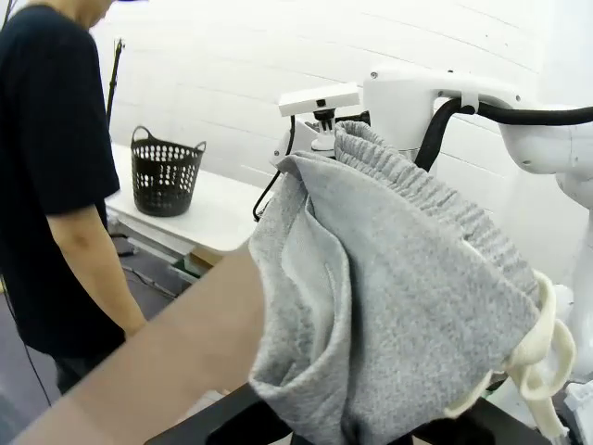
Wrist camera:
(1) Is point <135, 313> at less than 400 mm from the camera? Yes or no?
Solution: no
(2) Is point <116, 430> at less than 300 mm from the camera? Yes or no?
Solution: no
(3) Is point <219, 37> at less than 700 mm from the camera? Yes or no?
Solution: no
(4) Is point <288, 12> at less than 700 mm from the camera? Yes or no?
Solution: no
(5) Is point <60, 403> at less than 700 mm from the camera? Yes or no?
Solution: yes
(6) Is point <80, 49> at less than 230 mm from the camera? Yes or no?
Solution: no
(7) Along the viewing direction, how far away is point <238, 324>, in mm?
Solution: 642 mm
